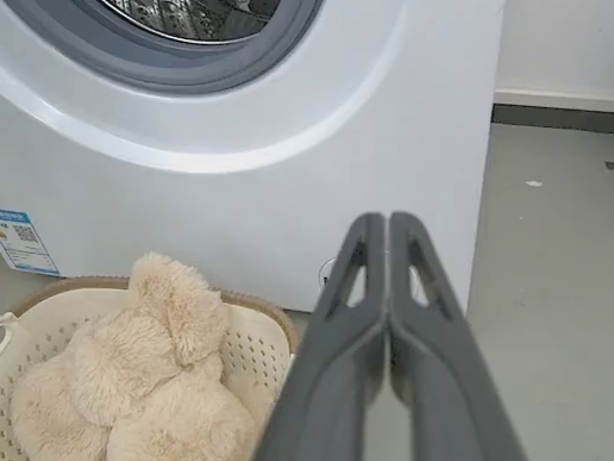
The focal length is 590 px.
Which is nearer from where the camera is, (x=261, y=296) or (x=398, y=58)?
(x=398, y=58)

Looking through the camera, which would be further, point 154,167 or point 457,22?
point 154,167

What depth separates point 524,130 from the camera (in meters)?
1.02

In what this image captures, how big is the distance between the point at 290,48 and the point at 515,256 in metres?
0.46

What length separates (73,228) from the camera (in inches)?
28.81

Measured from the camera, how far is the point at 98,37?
1.908 ft

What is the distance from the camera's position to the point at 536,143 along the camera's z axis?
987 mm

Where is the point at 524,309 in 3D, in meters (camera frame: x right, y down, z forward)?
(0.277, 0.100, 0.727)

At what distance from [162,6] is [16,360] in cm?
49.5

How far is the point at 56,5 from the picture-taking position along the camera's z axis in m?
0.57

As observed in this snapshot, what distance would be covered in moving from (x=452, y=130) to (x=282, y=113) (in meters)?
0.16

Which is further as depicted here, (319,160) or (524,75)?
(524,75)

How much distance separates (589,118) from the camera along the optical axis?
0.97 metres

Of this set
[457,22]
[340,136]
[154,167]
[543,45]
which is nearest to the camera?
[457,22]

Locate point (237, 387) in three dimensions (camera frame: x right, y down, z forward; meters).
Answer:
(-0.071, 0.161, 0.626)

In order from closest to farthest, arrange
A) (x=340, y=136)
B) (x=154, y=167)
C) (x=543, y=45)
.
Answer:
1. (x=340, y=136)
2. (x=154, y=167)
3. (x=543, y=45)

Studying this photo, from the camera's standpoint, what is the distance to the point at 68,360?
1.891 ft

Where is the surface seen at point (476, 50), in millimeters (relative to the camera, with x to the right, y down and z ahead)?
(131, -141, 436)

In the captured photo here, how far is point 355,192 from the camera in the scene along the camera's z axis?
56.8cm

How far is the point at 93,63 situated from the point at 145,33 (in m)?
0.07

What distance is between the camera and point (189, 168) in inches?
24.15

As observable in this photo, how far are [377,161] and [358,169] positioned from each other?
0.02 m

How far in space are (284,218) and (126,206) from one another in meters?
0.19
